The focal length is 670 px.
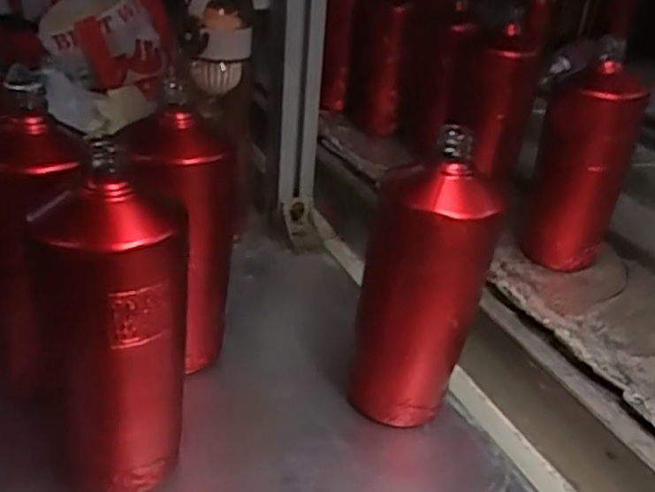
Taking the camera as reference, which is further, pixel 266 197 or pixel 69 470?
pixel 266 197

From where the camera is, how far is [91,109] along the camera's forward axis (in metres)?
0.775

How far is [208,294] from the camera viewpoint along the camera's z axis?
51.9 cm

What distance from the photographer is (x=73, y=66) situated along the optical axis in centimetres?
81.3

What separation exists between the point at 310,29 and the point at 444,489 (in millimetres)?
499

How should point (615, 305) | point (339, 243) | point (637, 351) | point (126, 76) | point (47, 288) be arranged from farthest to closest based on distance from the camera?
point (126, 76)
point (339, 243)
point (615, 305)
point (637, 351)
point (47, 288)

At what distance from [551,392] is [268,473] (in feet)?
0.744

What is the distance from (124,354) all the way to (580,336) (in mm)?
391

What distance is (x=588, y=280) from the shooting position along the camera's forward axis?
2.202ft

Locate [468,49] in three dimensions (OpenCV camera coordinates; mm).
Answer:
(185, -256, 871)

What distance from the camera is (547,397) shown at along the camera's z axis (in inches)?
20.44

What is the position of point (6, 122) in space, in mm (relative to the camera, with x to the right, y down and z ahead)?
(-195, -75, 405)

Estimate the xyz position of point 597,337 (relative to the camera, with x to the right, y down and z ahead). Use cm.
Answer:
(23.3, 7.9, 57.4)

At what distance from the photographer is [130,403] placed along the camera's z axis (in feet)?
1.239

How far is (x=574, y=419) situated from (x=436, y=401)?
10.2 cm

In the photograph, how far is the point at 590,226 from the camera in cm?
66.3

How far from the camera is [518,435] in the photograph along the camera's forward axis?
0.549 meters

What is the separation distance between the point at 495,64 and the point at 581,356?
473mm

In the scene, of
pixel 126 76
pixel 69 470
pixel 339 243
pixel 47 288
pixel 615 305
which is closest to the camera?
pixel 69 470

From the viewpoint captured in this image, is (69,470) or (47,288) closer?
(69,470)

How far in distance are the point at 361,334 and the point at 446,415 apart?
0.094 metres

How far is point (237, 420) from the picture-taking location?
497mm

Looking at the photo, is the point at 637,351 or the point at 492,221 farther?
the point at 637,351
